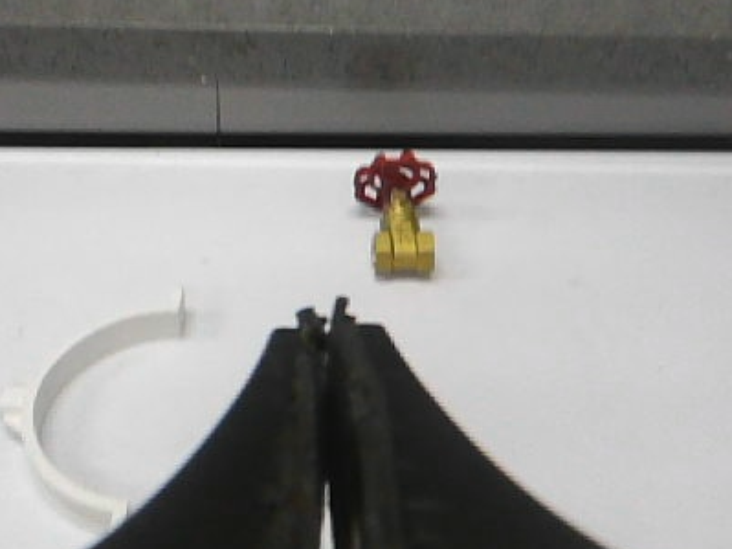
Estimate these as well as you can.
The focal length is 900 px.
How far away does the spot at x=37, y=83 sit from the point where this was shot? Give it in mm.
Around 573 mm
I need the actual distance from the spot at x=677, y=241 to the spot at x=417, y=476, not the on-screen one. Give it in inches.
Around 20.3 in
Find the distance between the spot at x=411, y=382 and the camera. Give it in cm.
Around 10.9 cm
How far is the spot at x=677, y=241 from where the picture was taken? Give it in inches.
Around 22.2 in
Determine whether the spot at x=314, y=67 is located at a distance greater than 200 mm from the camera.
Yep
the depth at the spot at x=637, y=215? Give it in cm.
Around 57.9 cm
